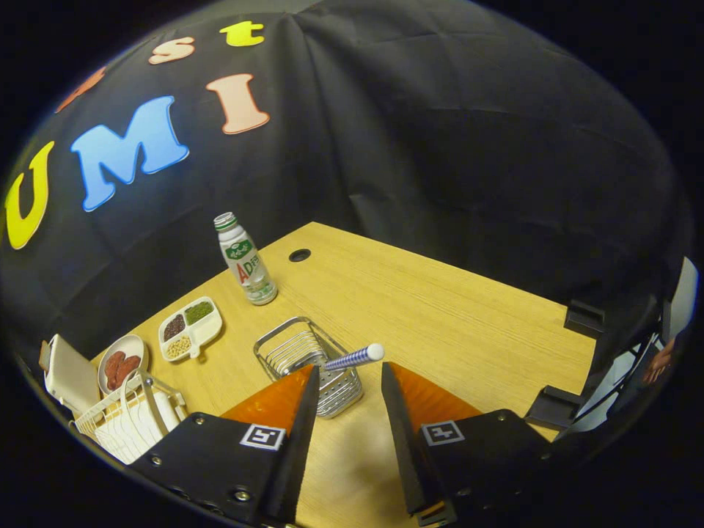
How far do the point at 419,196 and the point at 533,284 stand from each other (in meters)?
0.516

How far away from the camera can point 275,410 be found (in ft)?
0.272

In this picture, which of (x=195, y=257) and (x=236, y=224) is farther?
(x=195, y=257)

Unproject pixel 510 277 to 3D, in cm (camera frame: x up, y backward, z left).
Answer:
(-4.5, -66.8, -51.9)

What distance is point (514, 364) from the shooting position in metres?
0.207

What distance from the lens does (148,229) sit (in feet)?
1.649

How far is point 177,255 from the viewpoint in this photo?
1.933 feet

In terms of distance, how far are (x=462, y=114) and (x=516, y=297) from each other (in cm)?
60.4

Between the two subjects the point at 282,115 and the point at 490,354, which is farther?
the point at 282,115

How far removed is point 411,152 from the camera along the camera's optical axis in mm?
706

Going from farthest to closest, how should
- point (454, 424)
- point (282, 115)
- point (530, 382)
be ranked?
point (282, 115) > point (530, 382) > point (454, 424)

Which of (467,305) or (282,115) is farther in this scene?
(282,115)

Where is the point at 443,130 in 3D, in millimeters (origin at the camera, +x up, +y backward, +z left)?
(468, -587, -276)

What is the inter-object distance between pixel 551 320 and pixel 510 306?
0.070m

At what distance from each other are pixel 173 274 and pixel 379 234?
0.783m

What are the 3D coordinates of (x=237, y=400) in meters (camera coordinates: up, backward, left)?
(-0.211, -0.248, 0.156)

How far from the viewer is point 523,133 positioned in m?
0.410

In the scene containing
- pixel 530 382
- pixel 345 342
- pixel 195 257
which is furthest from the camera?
pixel 195 257

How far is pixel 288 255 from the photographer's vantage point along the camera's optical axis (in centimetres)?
59.6

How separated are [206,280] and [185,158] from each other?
458 millimetres

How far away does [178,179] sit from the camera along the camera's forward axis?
1.760 feet

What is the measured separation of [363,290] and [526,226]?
0.534 m

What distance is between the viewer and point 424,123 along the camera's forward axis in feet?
1.999
